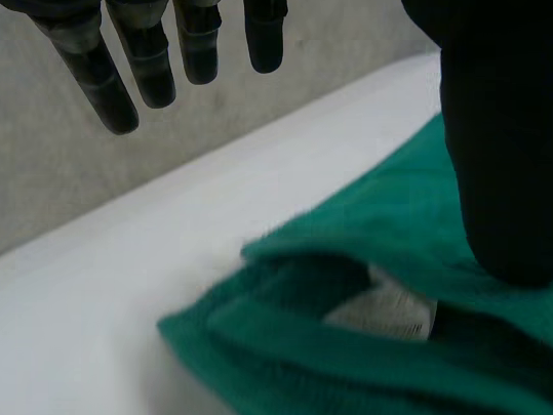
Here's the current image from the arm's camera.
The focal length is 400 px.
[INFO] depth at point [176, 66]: 24.5 in
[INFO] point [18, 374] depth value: 10.8 in
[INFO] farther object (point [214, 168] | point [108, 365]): point [214, 168]
